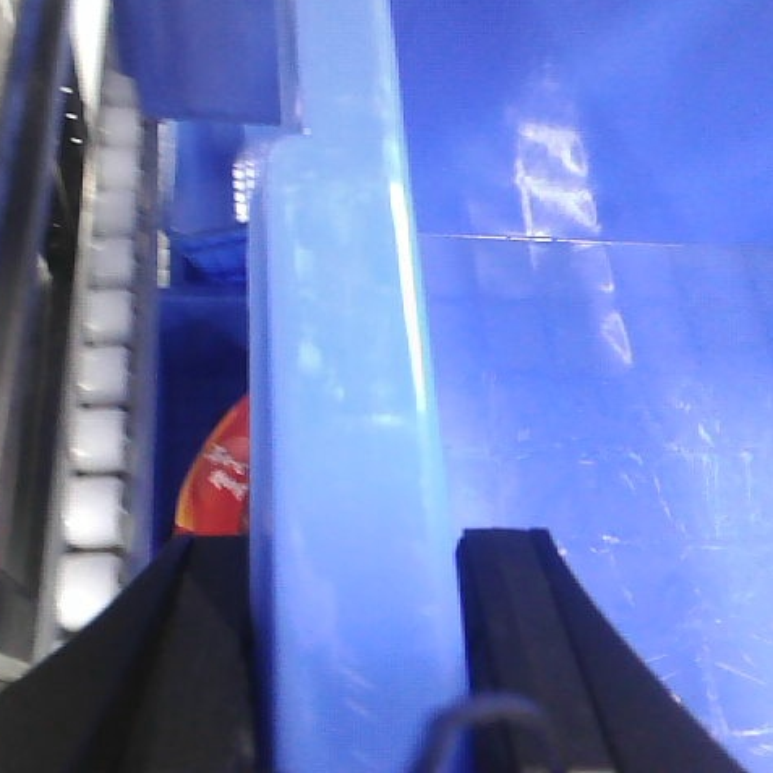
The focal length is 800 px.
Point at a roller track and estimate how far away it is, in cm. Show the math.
Position in the image: (98, 451)
Endpoints: (70, 361), (152, 370)
Size in the image = sqrt((152 - 70)^2 + (370 - 361)^2) = 82 px
Real size: about 4.3 cm
Depth = focal length * real size / size in the image = 800 * 4.3 / 82 = 42.0 cm
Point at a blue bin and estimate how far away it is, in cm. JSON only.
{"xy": [624, 483], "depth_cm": 29.4}
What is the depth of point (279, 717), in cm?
7.8
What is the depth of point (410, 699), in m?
0.080
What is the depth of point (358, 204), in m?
0.106
